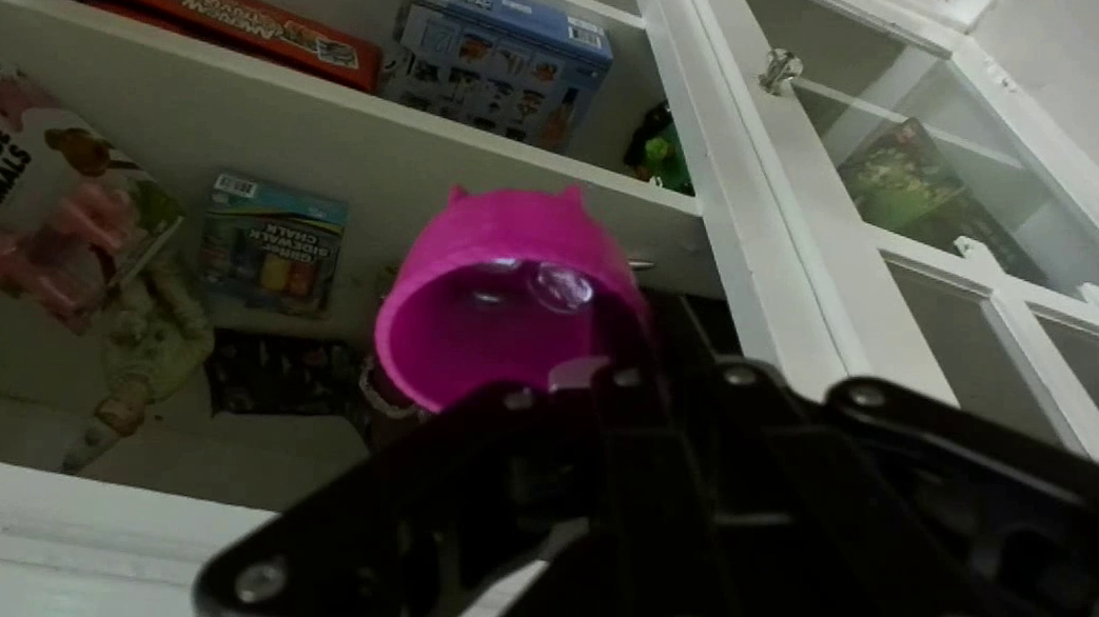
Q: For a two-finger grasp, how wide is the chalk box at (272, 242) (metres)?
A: About 0.094 metres, judging by the image.
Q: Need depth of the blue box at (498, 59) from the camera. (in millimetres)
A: Somewhere near 726 millimetres.
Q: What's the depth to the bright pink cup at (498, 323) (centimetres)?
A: Approximately 19.4 centimetres.
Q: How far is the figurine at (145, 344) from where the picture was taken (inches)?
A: Close to 21.9 inches.
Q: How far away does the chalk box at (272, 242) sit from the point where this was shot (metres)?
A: I'd say 0.531 metres.
